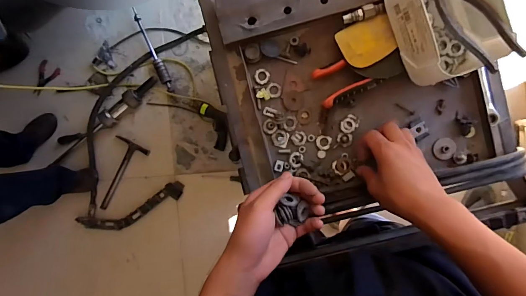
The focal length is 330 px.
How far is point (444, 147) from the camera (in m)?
0.463
